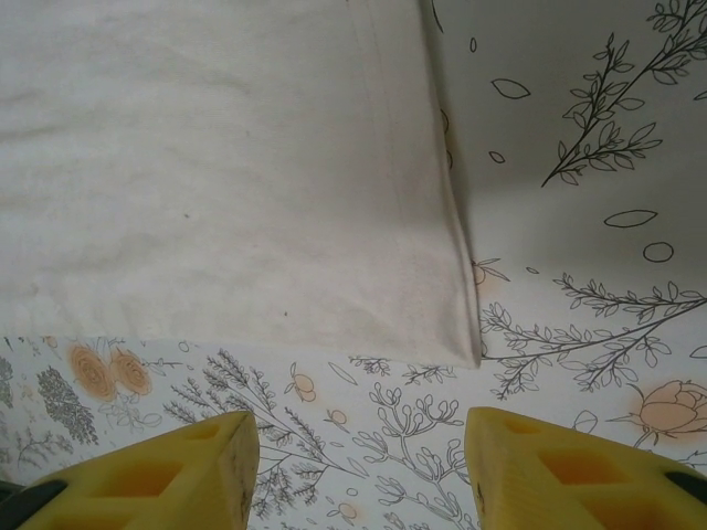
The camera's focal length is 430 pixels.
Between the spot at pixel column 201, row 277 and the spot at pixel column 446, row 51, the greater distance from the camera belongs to the spot at pixel column 201, row 277.
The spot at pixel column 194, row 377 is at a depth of 21.5 centimeters.
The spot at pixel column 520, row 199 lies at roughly 11.9 centimeters from the camera.
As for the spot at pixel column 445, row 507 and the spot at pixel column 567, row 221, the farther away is the spot at pixel column 445, row 507.
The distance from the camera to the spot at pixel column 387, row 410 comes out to 16.7 centimeters.
